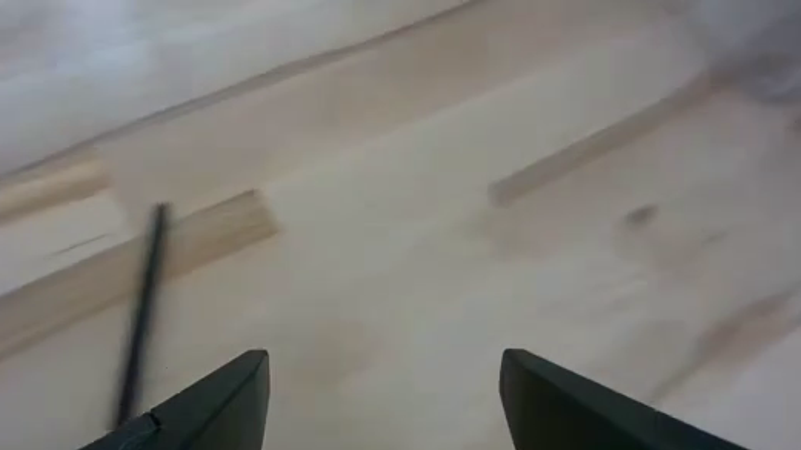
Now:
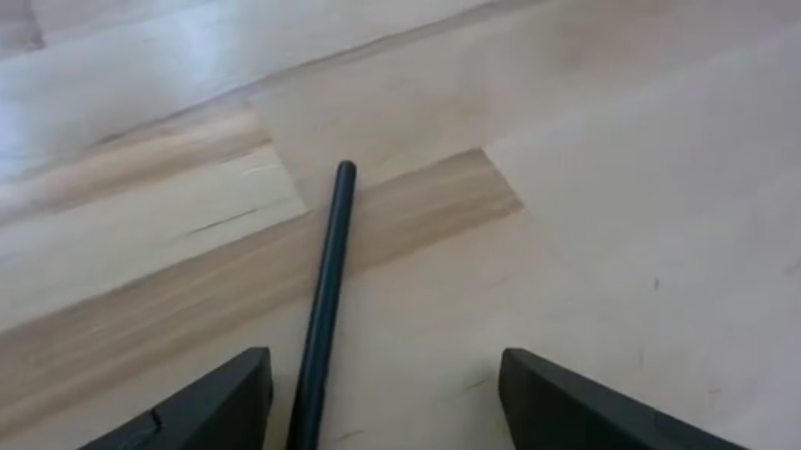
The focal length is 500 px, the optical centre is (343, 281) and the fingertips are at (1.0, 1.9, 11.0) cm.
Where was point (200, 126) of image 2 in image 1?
[56, 172]
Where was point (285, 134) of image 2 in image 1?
[121, 178]
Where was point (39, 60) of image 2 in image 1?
out of view
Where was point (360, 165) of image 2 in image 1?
[174, 202]
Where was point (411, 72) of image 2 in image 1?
[213, 132]
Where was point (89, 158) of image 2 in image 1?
out of view
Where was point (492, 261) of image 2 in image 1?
[258, 269]
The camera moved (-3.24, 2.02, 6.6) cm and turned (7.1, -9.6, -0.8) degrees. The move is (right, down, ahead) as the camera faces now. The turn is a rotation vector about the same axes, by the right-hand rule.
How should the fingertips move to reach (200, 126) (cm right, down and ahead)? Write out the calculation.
Same point in image 1: (56, 172)
Lens distortion: small
Without the rotation = (56, 172) rotated by (-7.1, 9.6, 0.8) degrees = (164, 238)
Disparity in y = 238 - 126 = 112 px
Pixels from centre = 238 - 281 = -43 px
Depth = (focal length * move down - pixels from centre * move ahead) / disparity = (500 * 2.02 - (-43) * 6.6) / 112 = (1010 - (-283.8)) / 112 = 1293.8 / 112 = 11.6 cm
Right of the camera = (x - centre x) * depth / focal length = (200 - 343) * 11.6 / 500 = -3.3 cm
Down from the camera = (y - centre y) * depth / focal length = (126 - 281) * 11.6 / 500 = -3.6 cm
Offset = (right, down, depth) - fingertips = (-3.3, -3.6, 11.6) - (1.0, 1.9, 11.0) = (-4.3, -5.5, 0.6) cm
Between the fingers? no
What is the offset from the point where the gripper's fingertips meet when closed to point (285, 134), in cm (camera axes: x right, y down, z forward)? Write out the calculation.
Same point in image 1: (121, 178)
Lens distortion: small
Without the rotation = (121, 178) rotated by (-7.1, 9.6, 0.8) degrees = (219, 243)
Disparity in y = 243 - 134 = 109 px
Pixels from centre = 243 - 281 = -38 px
Depth = (focal length * move down - pixels from centre * move ahead) / disparity = (500 * 2.02 - (-38) * 6.6) / 109 = (1010 - (-250.8)) / 109 = 1260.8 / 109 = 11.6 cm
Right of the camera = (x - centre x) * depth / focal length = (285 - 343) * 11.6 / 500 = -1.3 cm
Down from the camera = (y - centre y) * depth / focal length = (134 - 281) * 11.6 / 500 = -3.4 cm
Offset = (right, down, depth) - fingertips = (-1.3, -3.4, 11.6) - (1.0, 1.9, 11.0) = (-2.3, -5.3, 0.6) cm
Between the fingers? no
